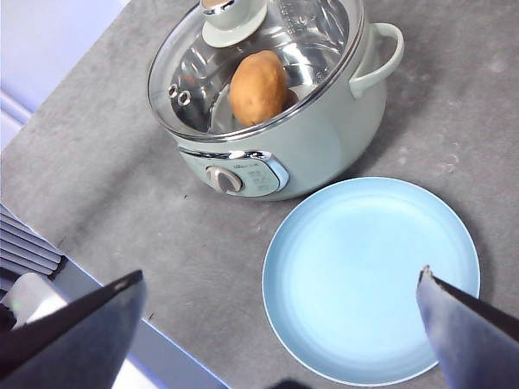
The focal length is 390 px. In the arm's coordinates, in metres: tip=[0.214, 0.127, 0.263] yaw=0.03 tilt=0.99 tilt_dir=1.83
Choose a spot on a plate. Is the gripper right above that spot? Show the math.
Plate: at (372, 276)
Going straight down, the gripper lands at: (372, 386)
Offset right in the picture: about 0.011 m
Offset up in the picture: about 0.098 m
Picture right, in the arm's axes = (cos(yaw), sin(yaw)) = (cos(0.03), sin(0.03)) = (1.000, 0.030)
Picture up, in the arm's axes = (-sin(yaw), cos(yaw)) = (-0.030, 1.000)
Move = offset right * picture right + offset up * picture up = 0.011 * (1.000, 0.030) + 0.098 * (-0.030, 1.000) = (0.008, 0.098) m
New position = tip + move = (0.214, 0.127) + (0.008, 0.098) = (0.222, 0.225) m
Length of the move = sqrt(0.008^2 + 0.098^2) = 0.098 m
Lined up (within 0.02 m)? 0.098 >= 0.02, so no
